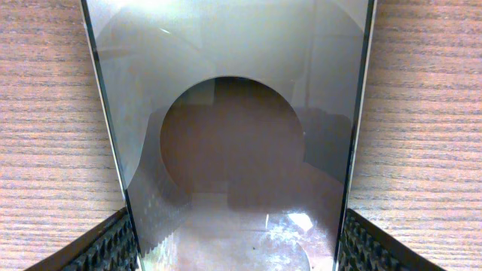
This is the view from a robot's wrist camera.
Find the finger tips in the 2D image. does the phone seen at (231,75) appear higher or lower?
higher
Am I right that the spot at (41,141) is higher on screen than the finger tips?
yes
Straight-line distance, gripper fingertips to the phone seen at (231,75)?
roughly 5.6 cm
